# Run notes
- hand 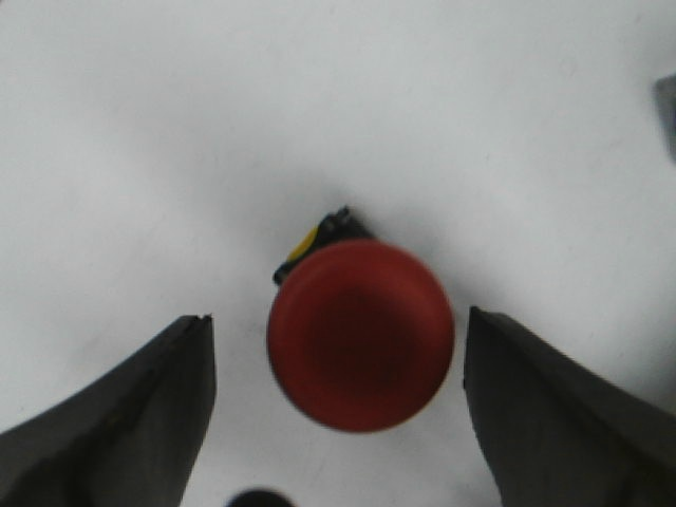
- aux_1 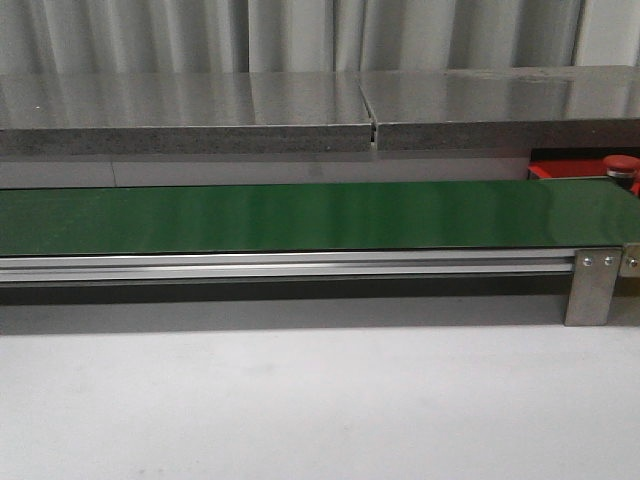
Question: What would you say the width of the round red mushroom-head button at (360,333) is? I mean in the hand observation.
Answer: 3.8 centimeters, roughly.

